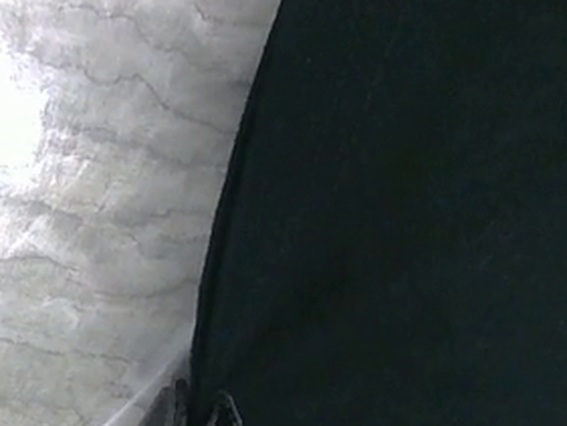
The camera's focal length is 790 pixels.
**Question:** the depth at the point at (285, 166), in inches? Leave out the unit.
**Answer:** 5.4

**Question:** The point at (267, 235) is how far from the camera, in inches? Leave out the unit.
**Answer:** 5.5

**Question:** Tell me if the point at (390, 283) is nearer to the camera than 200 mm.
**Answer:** Yes.

